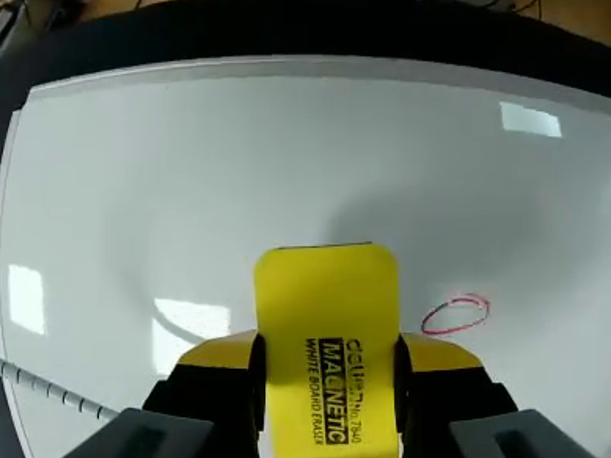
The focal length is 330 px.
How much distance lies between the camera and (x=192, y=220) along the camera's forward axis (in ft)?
0.621

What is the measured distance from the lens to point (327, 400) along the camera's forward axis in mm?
99

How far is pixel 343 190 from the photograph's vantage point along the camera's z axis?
0.183 m

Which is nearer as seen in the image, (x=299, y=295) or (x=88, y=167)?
(x=299, y=295)

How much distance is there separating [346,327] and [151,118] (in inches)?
7.17

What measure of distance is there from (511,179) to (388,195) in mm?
81

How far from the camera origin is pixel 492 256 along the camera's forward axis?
0.173 metres

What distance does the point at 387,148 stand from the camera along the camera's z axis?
0.183 metres

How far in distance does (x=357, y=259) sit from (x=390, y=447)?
6.9cm

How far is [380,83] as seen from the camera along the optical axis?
0.186 metres

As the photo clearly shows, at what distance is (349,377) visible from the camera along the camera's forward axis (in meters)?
0.100

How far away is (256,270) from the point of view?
0.357 feet

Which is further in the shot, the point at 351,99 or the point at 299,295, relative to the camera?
the point at 351,99

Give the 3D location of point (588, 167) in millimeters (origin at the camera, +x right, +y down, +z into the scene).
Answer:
(201, -38, 169)

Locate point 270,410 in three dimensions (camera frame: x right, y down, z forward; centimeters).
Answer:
(-1.3, 6.2, 10.1)

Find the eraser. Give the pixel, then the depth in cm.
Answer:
(324, 352), 10.3 cm

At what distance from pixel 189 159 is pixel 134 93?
0.074 meters
